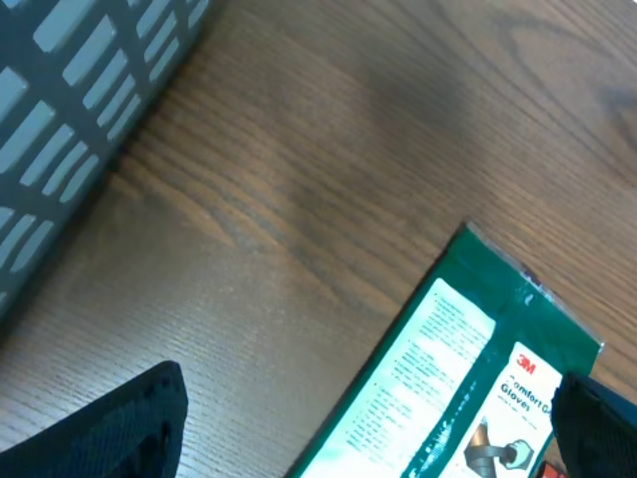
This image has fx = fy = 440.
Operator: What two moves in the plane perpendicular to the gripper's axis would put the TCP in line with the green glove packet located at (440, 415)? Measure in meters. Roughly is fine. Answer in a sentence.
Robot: The alignment correction needed for the green glove packet located at (440, 415) in the tool frame is 0.04 meters right and 0.14 meters down.
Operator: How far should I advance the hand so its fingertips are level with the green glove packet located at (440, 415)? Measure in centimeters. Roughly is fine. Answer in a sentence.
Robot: Only counting the approach direction, the green glove packet located at (440, 415) is forward of the fingertip plane by 12 centimeters.
